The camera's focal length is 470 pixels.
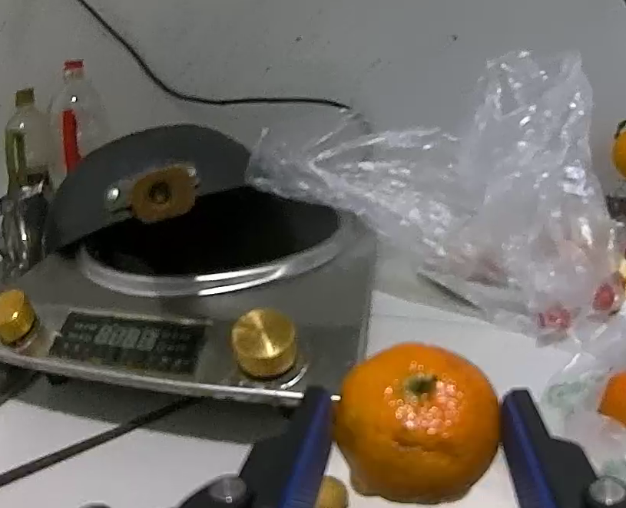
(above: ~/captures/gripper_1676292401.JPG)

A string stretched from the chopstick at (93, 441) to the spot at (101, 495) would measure fifty-two millimetres.
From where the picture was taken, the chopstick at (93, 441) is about three hundred four millimetres away.
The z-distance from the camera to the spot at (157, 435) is three hundred seventeen millimetres.
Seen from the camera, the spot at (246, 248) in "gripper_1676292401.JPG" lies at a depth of three hundred eighty-eight millimetres.
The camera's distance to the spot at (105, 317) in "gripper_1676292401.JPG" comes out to three hundred twenty-seven millimetres.
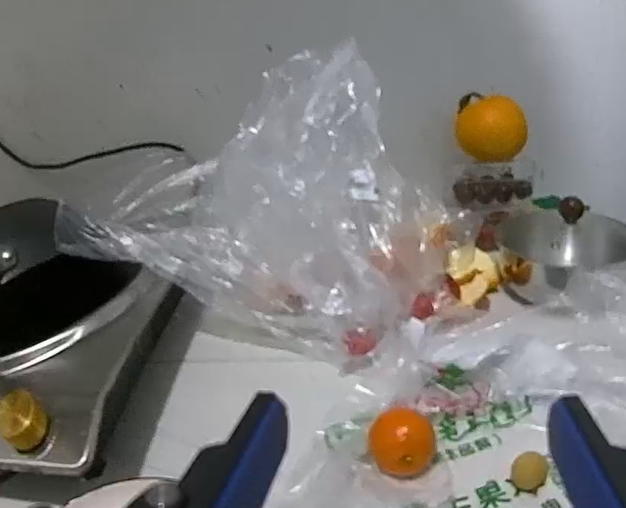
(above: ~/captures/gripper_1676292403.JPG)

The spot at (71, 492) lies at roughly three hundred nine millimetres from the camera.
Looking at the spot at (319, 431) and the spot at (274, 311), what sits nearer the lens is the spot at (319, 431).
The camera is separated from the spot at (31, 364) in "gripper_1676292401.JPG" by three hundred one millimetres.
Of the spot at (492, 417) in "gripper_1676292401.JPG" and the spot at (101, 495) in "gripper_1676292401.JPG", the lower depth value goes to the spot at (492, 417) in "gripper_1676292401.JPG".
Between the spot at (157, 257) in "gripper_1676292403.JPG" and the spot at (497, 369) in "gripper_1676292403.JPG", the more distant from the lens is the spot at (157, 257) in "gripper_1676292403.JPG".
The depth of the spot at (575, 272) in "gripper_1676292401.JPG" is three hundred ninety-eight millimetres.
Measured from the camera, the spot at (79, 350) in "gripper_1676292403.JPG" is three hundred fifty-five millimetres away.
